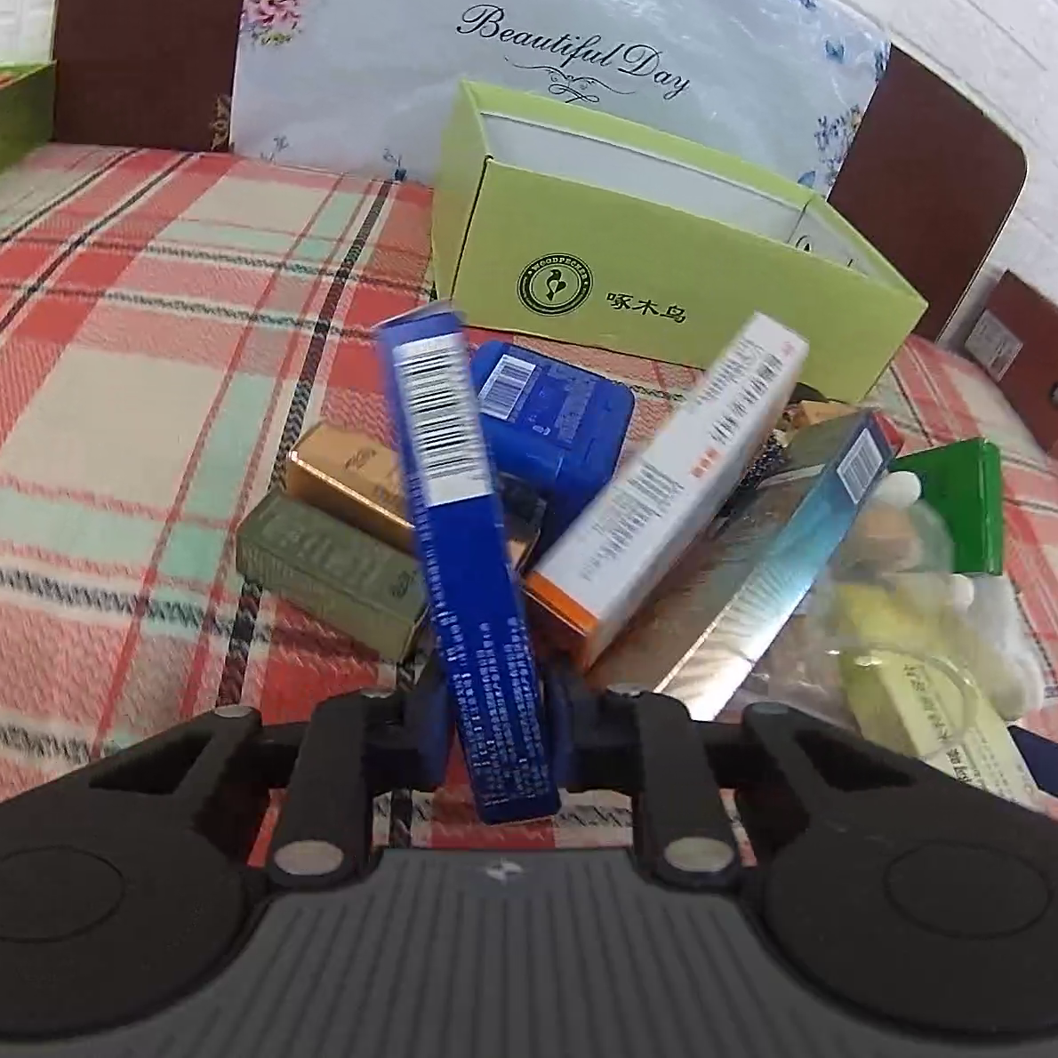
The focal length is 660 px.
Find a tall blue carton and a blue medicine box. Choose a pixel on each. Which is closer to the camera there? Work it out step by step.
Tall blue carton: pixel (455, 509), depth ≈ 12.2 cm
Blue medicine box: pixel (554, 421), depth ≈ 20.3 cm
Depths: 12.2 < 20.3
Closer to the camera: tall blue carton
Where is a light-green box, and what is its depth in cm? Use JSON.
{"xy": [579, 225], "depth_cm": 26.5}
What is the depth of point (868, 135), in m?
0.427
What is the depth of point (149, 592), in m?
0.180
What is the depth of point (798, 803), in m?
0.068
